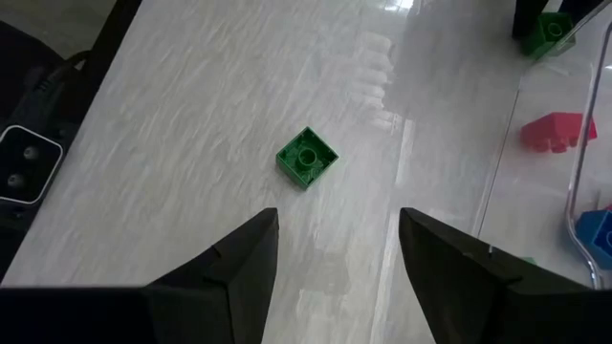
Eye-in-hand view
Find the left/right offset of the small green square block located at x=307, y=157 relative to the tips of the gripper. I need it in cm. left 1.0 cm
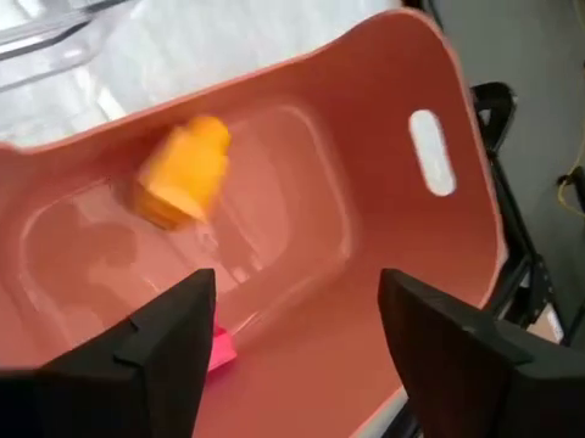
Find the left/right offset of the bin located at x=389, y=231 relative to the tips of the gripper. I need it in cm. right 8.7 cm
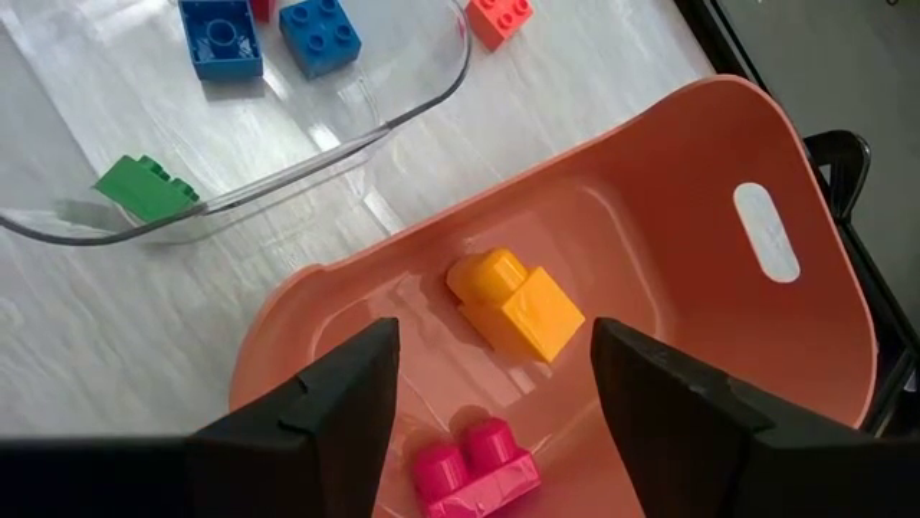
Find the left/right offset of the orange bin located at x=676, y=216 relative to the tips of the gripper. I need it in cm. right 12.9 cm
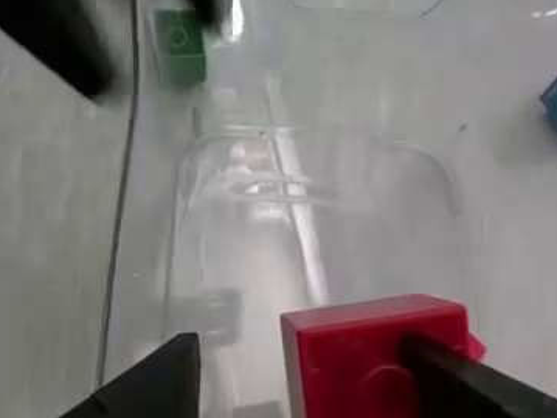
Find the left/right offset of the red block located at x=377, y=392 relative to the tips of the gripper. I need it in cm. right 1.3 cm
